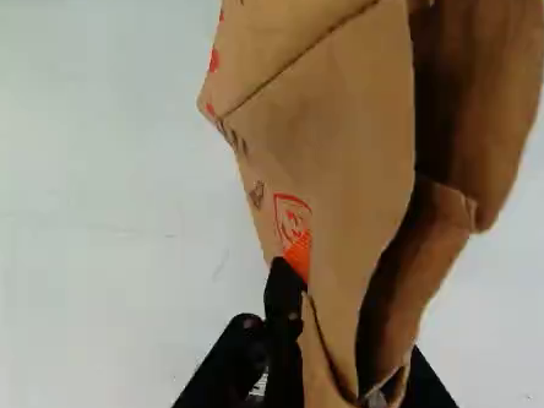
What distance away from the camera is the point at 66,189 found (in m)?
0.736

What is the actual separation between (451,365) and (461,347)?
54mm

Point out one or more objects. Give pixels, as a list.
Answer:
- brown paper bag [333, 115]

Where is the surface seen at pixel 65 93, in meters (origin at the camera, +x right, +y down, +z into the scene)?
(-0.440, -0.238, 0.695)

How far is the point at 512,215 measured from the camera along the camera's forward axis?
58.5 centimetres

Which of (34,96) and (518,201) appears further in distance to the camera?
(34,96)

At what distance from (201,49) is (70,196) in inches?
17.59

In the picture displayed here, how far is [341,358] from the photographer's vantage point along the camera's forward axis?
10.1 centimetres

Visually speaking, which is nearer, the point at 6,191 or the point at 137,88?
the point at 137,88

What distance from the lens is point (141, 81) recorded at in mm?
663

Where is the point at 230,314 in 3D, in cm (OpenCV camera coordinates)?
(-9.5, 26.4, 72.5)

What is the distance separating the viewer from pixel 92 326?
789 mm

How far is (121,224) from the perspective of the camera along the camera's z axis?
730mm

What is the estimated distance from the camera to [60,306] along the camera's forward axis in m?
0.794

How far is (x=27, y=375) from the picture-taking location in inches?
33.25

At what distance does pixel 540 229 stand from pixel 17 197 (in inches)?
47.25

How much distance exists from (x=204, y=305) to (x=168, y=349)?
152mm

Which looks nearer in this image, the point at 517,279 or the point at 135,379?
the point at 517,279
